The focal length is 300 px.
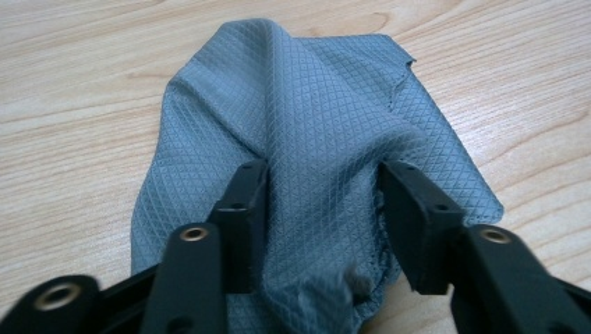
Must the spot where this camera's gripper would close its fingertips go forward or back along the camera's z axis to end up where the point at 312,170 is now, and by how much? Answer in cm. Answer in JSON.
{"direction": "back", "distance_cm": 2.3}

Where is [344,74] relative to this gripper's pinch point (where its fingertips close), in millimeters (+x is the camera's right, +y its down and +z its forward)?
(11, -46, 11)

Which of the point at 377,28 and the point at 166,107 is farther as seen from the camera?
the point at 377,28

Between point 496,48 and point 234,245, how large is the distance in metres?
0.165

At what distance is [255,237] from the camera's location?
0.075 meters

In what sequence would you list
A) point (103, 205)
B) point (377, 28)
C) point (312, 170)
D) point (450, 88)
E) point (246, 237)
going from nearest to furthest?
point (246, 237) → point (312, 170) → point (103, 205) → point (450, 88) → point (377, 28)

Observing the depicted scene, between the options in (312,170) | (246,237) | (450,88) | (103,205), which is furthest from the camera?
(450,88)

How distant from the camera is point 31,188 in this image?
4.71 inches

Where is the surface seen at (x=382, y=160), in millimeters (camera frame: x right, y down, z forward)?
(27, -2, 96)

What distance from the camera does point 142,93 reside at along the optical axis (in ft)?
0.469

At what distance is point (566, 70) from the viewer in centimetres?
14.6

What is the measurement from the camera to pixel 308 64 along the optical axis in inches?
4.42

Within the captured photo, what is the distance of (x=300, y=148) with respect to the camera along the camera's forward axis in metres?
0.094

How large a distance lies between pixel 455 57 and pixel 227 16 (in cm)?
12.4

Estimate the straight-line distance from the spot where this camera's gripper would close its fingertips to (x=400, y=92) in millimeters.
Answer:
50

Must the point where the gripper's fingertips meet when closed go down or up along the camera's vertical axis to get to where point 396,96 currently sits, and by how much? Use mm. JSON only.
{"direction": "up", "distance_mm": 35}

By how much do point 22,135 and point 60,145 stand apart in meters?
0.020

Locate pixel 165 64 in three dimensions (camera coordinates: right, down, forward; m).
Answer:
(-0.066, -0.052, 0.152)

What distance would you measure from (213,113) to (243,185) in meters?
0.046

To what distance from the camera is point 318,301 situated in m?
0.080

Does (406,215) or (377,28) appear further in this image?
(377,28)

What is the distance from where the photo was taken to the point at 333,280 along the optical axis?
8.0 cm

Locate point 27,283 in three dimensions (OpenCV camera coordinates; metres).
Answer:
(-0.091, 0.039, 0.102)

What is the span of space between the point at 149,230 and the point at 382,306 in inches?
2.92

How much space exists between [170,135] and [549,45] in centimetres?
18.9

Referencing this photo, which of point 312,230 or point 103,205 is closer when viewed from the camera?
point 312,230

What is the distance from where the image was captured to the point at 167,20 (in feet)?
0.557
